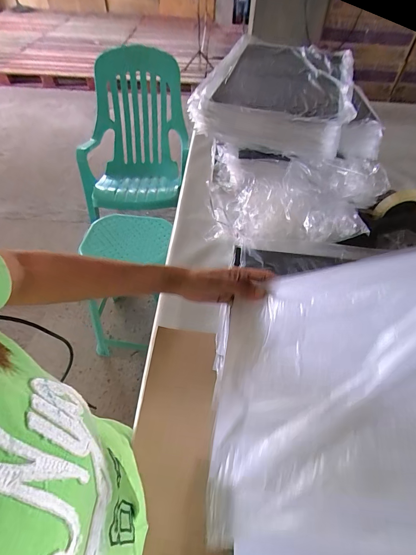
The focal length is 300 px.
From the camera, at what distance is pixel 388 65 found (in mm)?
1464

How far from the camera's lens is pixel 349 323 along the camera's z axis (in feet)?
1.133

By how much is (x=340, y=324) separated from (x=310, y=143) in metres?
0.432

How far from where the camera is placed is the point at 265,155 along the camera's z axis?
67.2cm

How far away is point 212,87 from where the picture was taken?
1.985 feet

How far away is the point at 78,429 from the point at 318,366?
0.800 feet

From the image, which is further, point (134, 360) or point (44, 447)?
point (134, 360)

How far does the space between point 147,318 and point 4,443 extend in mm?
1421

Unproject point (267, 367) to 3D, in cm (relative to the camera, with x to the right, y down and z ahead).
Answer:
(7.0, 10.6, 35.6)

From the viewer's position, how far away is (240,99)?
0.635 meters

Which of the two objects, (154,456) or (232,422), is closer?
(232,422)

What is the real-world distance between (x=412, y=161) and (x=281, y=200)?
27.38 inches

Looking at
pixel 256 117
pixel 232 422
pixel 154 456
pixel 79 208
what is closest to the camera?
pixel 232 422

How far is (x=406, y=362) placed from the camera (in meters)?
0.290

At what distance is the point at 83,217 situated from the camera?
2298mm

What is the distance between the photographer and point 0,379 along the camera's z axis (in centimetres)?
17.4

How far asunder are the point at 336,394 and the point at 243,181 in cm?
51.7

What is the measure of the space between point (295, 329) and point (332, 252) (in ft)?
0.942

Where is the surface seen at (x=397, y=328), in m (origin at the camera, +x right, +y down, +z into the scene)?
(0.197, 0.053, 0.314)

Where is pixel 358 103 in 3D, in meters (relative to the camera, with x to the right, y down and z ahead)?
(0.400, -0.461, 0.802)

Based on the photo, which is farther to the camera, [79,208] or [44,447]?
[79,208]

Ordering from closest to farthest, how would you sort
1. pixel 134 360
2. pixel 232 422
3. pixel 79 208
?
pixel 232 422 → pixel 134 360 → pixel 79 208

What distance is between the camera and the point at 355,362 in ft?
1.034
